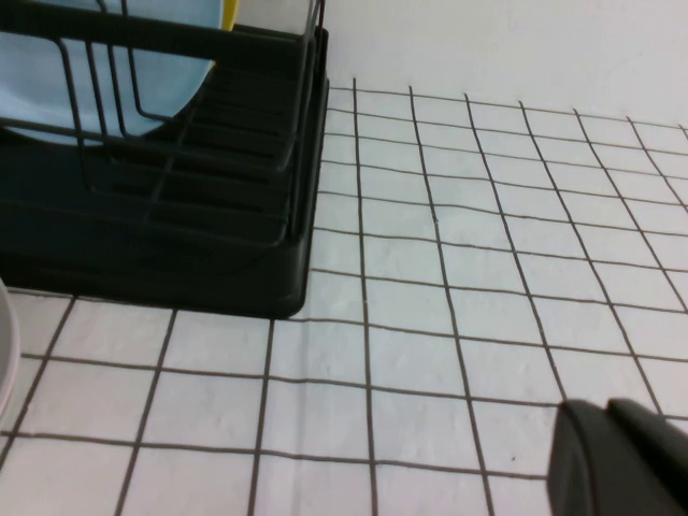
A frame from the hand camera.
Distance of the rack located at (x=216, y=238) relative to pixel (x=645, y=273)?
They're about 29.7 centimeters apart.
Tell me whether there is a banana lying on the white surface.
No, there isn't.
Camera distance of the rack located at (x=216, y=238)?
The depth is 36.2 centimeters.
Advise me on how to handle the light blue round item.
Grip its rim gently and lift it clear.
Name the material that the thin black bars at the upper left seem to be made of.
Coated metal wire
For this image, determine the depth of pixel (x=306, y=247).
Depth: 40.3 centimeters.
